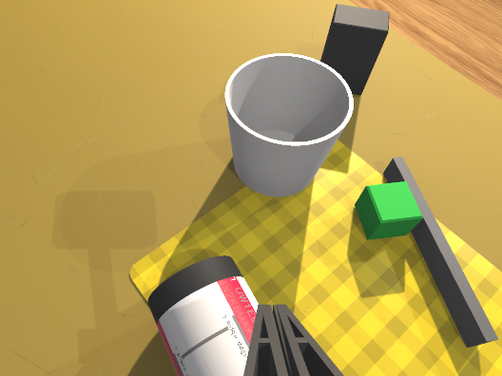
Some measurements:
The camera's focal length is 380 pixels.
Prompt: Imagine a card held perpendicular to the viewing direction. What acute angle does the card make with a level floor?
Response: 32 degrees

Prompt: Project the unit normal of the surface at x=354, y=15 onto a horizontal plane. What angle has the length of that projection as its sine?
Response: 0 degrees

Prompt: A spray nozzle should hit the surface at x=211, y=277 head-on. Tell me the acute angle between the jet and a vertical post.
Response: 17 degrees

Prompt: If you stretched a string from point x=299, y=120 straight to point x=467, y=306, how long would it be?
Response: 0.183 meters

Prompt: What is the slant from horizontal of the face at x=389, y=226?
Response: 89 degrees

